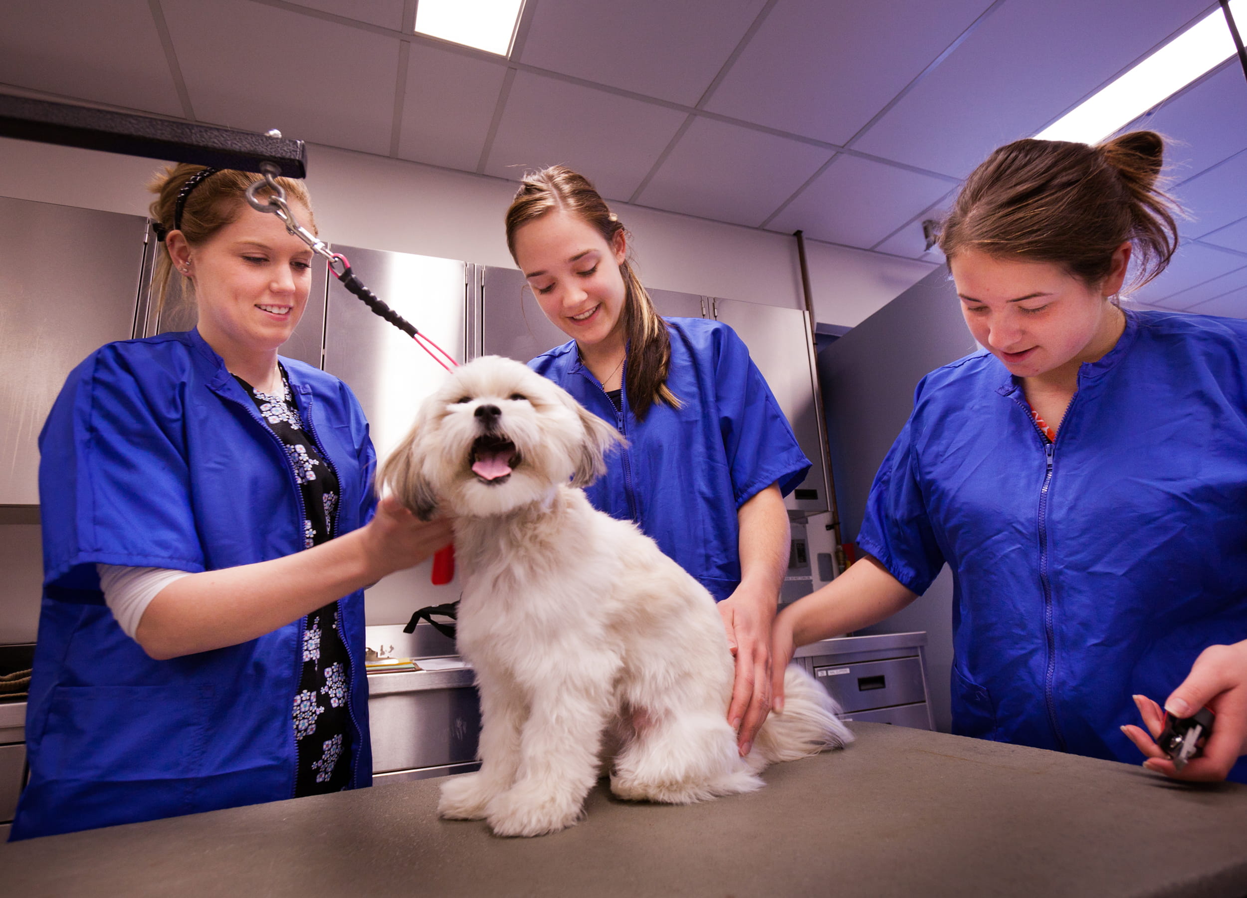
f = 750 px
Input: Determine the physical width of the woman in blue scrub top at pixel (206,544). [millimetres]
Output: 412 millimetres
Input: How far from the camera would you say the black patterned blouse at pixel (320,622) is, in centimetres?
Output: 91.0 centimetres
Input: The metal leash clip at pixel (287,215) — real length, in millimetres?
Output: 93 millimetres
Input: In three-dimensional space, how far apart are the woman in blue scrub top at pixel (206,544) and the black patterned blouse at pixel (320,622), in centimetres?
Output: 17.1 centimetres
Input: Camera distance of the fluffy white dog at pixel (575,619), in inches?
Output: 28.1 inches
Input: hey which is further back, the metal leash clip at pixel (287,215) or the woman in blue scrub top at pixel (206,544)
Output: the woman in blue scrub top
